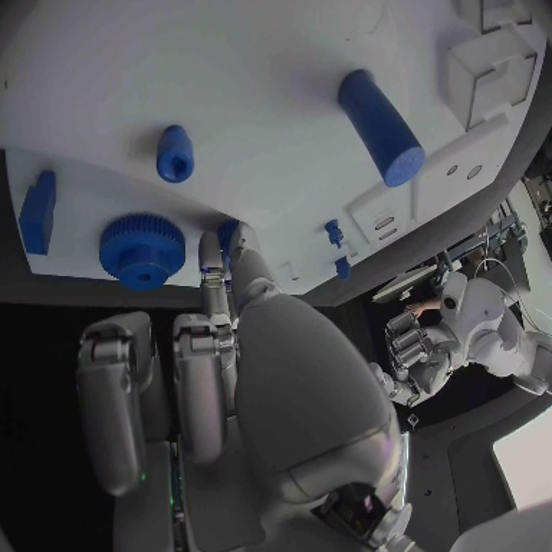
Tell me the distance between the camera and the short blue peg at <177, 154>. ~5.4 cm
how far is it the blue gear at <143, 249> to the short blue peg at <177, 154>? ~7.1 cm
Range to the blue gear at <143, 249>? ~10.2 cm
